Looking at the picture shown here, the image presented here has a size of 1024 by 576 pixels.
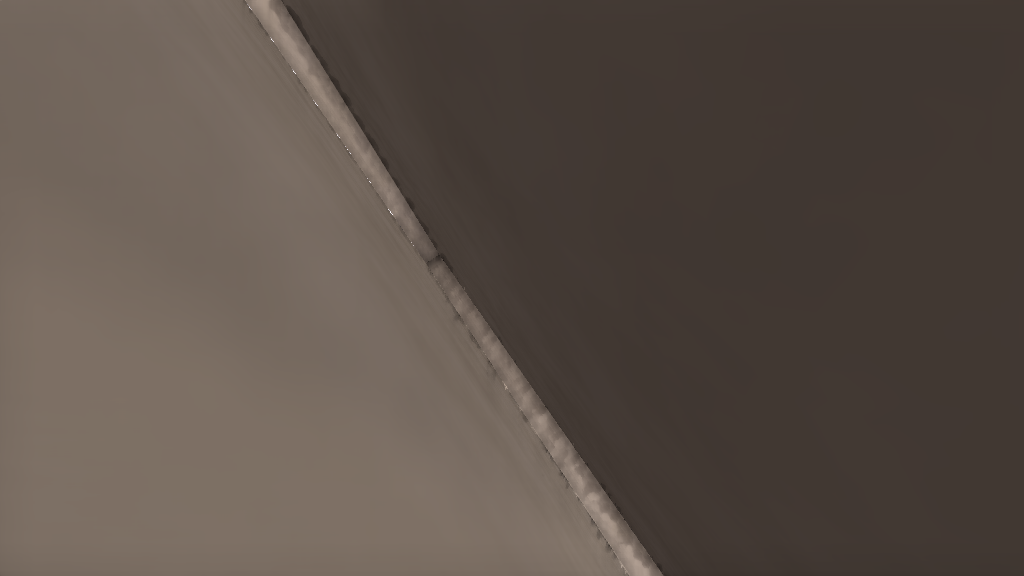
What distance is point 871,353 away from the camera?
8.7cm

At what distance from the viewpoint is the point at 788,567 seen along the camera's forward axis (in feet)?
0.708

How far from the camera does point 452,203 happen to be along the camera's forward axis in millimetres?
549

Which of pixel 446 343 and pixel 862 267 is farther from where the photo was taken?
pixel 446 343

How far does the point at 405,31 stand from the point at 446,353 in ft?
0.771

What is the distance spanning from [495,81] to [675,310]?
12.6cm

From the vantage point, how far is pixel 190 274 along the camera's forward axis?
0.203 feet

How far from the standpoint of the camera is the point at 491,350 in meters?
2.040

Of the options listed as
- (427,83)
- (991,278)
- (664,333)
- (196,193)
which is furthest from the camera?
(427,83)

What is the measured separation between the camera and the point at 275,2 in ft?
4.420

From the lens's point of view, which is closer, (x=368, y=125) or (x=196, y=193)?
(x=196, y=193)

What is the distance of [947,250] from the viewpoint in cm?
6.3

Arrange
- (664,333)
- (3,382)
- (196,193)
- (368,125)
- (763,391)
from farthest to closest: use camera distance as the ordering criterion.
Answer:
(368,125) → (664,333) → (763,391) → (196,193) → (3,382)

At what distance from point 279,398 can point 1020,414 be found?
0.123 m

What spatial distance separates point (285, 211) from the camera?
137 millimetres

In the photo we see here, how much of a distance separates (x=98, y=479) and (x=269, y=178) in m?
0.137

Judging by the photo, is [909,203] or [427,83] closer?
[909,203]

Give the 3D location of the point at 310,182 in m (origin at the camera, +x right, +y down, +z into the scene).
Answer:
(-0.114, -0.060, 0.228)

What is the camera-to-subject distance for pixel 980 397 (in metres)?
0.072

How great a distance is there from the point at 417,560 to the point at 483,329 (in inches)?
81.06

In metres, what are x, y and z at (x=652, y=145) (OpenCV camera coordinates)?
(0.039, -0.039, 0.111)

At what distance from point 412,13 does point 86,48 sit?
0.613 ft

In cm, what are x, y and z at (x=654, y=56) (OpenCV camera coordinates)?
(3.3, -5.3, 9.2)
